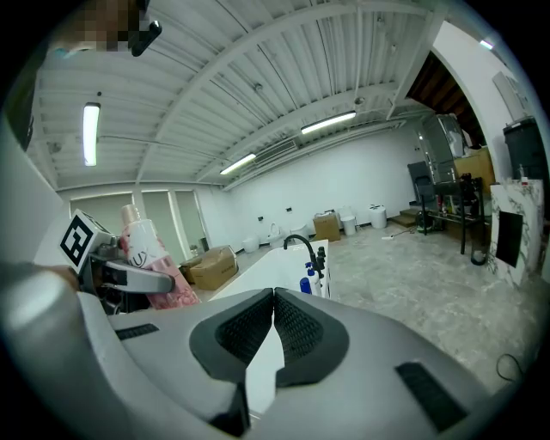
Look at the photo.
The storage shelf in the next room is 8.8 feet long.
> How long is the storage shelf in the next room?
8.8 feet
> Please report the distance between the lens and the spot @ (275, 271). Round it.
~1.5m
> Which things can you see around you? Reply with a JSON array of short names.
["gripper", "cardboard boxes", "black curved faucet", "pink and white bottle", "black and white square marker", "ceiling lights", "white wall"]
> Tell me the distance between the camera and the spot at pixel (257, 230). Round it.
~4.7m
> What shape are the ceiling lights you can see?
Long and narrow, like tubes
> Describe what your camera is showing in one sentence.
A wide-angle view past a grey gripper with black fingertips shows a large white-walled room with cardboard boxes, a black curved faucet, a pink and white bottle and bright ceiling lights.
